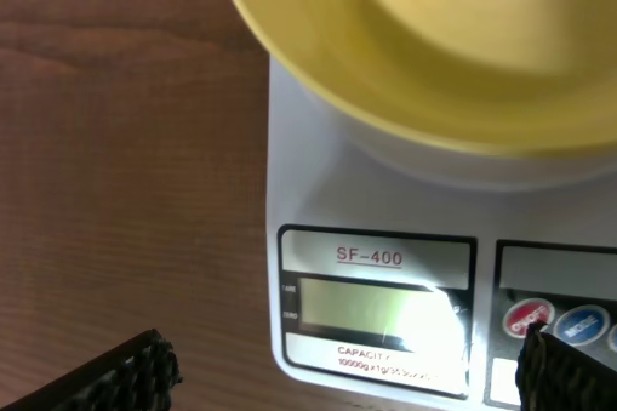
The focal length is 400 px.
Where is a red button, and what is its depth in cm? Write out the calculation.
Position in the image: (533, 309)
Opposite edges: (504, 329), (550, 303)
Apparent size = sqrt((550 - 504)^2 + (329 - 303)^2) = 53 px
Physical size ≈ 1.6 cm
Depth = focal length * physical size / apparent size = 400 * 1.6 / 53 = 12.1 cm
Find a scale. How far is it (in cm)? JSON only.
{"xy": [421, 267], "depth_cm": 12.6}
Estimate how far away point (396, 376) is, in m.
0.136
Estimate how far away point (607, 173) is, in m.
0.106
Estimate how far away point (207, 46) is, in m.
0.171
